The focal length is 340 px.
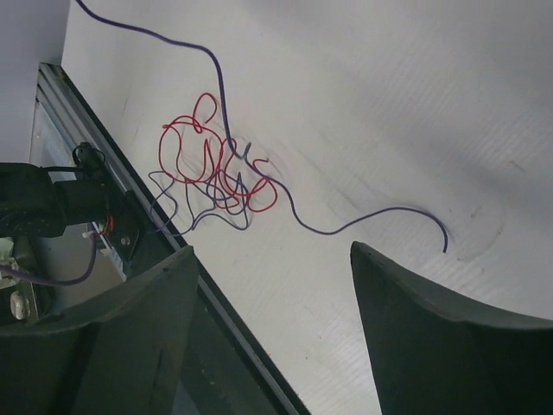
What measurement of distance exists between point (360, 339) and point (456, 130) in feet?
0.554

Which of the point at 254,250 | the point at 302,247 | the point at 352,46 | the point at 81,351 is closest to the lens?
the point at 81,351

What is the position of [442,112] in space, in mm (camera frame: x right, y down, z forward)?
(102, -61, 207)

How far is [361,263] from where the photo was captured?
0.133m

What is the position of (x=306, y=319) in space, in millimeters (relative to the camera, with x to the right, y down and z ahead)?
(26, 95, 299)

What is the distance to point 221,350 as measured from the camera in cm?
37.8

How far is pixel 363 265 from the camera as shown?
13.1cm

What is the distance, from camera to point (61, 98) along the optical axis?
562mm

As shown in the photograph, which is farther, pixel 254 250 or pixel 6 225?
pixel 6 225

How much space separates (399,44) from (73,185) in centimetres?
42.7

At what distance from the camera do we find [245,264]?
1.107 ft

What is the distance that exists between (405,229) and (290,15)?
0.187 meters

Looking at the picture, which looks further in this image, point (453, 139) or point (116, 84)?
point (116, 84)

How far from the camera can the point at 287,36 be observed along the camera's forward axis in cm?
26.9

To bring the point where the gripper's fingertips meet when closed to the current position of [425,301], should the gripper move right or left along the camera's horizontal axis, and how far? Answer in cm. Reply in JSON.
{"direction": "right", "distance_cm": 3.8}

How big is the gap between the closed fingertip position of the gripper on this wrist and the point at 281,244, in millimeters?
156

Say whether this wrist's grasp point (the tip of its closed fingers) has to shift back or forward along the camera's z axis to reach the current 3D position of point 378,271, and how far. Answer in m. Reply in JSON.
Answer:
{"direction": "back", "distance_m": 0.037}

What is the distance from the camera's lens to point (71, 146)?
56.0 cm

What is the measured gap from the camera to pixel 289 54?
271 millimetres

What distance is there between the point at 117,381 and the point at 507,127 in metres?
0.217

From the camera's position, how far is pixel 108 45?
0.444 m

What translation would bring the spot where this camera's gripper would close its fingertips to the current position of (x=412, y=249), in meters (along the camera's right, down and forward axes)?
(0.094, 0.008, 0.082)

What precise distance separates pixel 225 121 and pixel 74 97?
366 millimetres

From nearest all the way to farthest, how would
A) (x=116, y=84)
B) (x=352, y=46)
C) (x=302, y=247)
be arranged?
(x=352, y=46)
(x=302, y=247)
(x=116, y=84)

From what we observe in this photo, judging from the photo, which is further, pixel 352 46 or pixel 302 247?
pixel 302 247

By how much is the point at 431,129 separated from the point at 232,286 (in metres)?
0.241

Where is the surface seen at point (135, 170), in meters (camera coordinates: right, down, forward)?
(-0.189, -0.055, 0.446)
